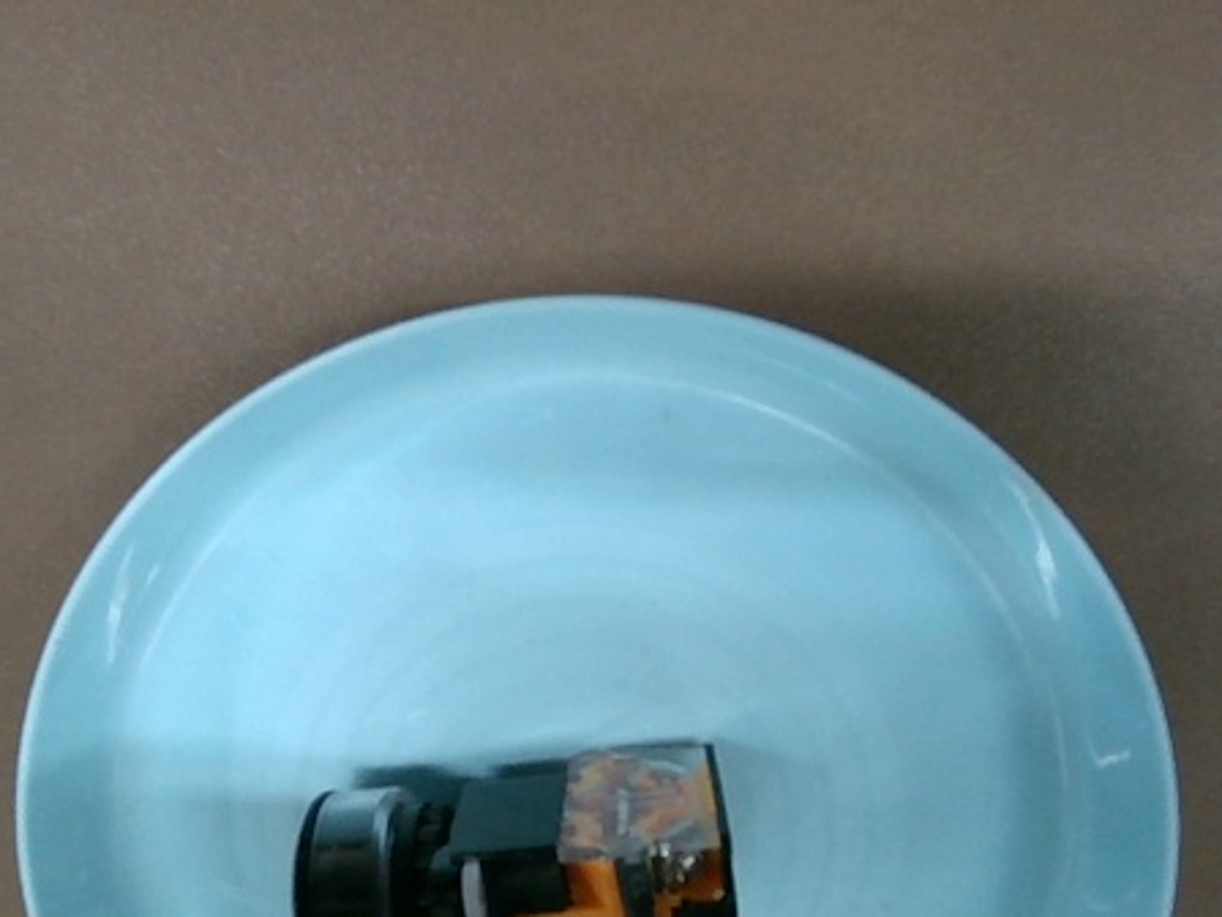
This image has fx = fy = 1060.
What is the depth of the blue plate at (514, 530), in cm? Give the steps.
Physical size ≈ 18.1 cm
Opposite edges: (20, 768), (1171, 768)
Size in pixels = 1171 - 20 = 1151 px
Distance from the camera = focal length · physical size / size in pixels = 1060 · 18.1 / 1151 = 16.7 cm
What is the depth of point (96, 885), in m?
0.185
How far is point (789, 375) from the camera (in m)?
0.155
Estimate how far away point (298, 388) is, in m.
0.157
